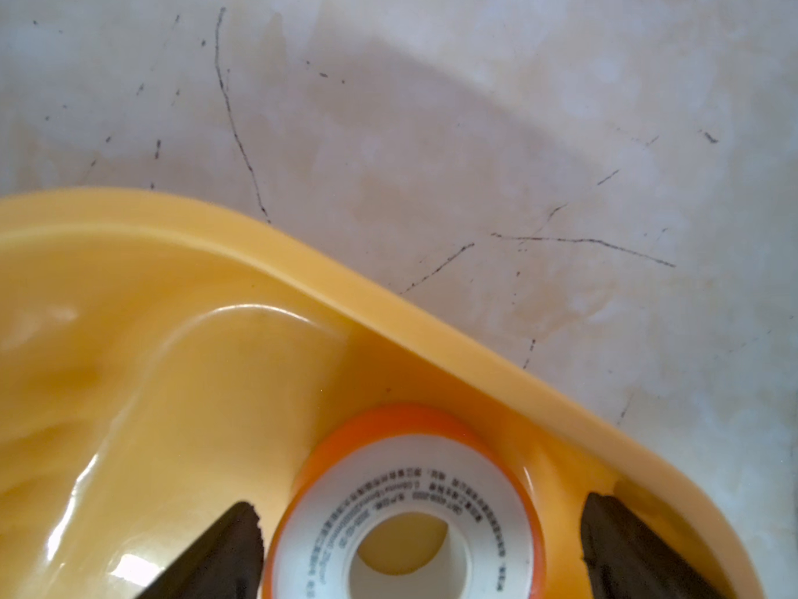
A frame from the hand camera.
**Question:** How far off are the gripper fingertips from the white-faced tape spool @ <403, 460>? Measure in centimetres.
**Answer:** 1.5 cm.

